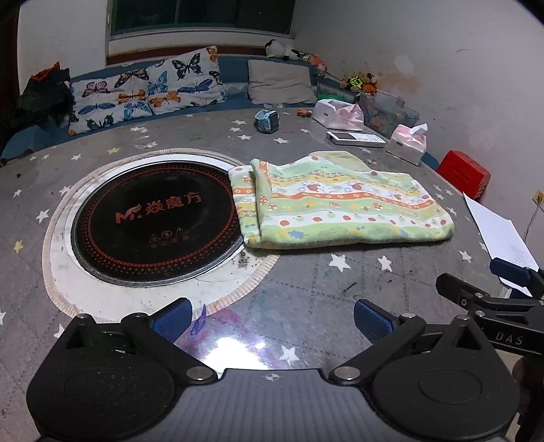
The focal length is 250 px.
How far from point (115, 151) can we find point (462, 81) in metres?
1.941

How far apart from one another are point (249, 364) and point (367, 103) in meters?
1.930

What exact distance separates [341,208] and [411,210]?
132 millimetres

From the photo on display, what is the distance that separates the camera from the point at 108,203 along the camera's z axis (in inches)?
10.74

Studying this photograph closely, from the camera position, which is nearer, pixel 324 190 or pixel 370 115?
pixel 324 190

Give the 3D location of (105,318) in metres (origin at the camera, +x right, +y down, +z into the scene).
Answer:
(-0.140, 0.066, 0.169)

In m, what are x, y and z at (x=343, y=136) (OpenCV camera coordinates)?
(0.150, -0.219, 0.495)

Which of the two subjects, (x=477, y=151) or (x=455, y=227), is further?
(x=477, y=151)

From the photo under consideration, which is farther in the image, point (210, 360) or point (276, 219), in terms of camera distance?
point (276, 219)

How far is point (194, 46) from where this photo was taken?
1.696 meters

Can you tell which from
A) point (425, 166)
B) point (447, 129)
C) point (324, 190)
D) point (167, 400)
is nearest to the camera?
point (167, 400)

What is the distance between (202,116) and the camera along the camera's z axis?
0.514 m

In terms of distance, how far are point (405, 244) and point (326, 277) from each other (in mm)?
131

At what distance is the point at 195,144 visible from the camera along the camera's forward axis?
0.399 m

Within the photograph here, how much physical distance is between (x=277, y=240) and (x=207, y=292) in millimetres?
81

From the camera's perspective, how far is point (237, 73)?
168.5 cm

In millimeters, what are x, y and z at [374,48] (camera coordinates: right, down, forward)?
(853, -1623, 1559)

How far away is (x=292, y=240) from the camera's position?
0.244m

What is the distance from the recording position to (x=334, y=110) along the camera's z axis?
53.0 centimetres

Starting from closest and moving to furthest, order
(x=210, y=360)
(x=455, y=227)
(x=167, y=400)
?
(x=167, y=400), (x=210, y=360), (x=455, y=227)

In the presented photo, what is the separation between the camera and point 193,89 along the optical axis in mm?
1501

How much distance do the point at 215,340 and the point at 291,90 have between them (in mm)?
2118

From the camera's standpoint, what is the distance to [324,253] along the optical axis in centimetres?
26.0
